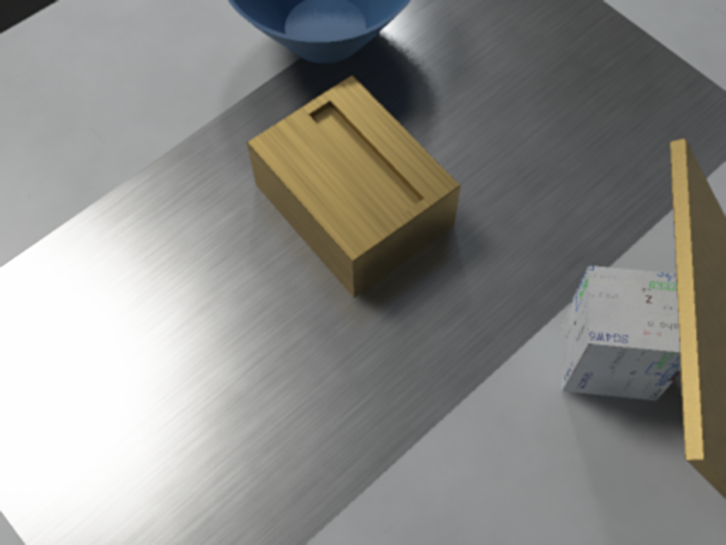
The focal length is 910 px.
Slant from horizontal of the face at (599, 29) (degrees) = 0
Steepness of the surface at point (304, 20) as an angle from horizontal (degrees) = 0
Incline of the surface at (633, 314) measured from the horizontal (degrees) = 0
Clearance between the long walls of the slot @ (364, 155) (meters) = 0.016
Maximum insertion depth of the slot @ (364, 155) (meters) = 0.006
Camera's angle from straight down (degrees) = 26
